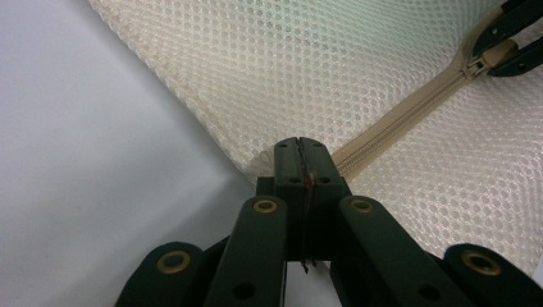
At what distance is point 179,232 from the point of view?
101 millimetres

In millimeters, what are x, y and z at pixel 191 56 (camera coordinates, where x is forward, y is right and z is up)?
(127, -37, 45)

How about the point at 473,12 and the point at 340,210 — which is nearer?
the point at 340,210

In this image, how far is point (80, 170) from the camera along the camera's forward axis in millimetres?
103

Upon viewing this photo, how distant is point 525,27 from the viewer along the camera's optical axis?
0.143 meters

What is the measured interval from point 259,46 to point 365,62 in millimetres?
50

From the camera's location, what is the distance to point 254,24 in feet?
0.437

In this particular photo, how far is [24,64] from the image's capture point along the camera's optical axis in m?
0.114

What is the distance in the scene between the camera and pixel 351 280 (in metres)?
0.066

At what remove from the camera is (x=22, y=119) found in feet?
0.347

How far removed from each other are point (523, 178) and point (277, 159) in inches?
4.44

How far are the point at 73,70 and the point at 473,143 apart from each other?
0.178 m

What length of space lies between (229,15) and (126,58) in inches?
2.04

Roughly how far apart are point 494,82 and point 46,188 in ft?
0.697

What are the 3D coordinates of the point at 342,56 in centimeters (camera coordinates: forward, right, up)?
(13.3, 3.4, 4.7)

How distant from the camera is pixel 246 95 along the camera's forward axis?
0.407 feet

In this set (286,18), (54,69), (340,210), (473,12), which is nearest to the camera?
(340,210)

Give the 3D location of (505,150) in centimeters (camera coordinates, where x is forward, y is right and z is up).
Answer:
(12.6, 10.7, 0.2)

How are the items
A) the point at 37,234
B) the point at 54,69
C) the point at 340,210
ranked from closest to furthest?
1. the point at 340,210
2. the point at 37,234
3. the point at 54,69

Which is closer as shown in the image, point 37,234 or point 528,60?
point 37,234

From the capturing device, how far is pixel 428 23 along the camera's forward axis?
16.0 cm

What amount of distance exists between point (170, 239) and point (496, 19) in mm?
195

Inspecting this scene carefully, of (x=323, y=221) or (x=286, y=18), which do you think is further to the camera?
(x=286, y=18)
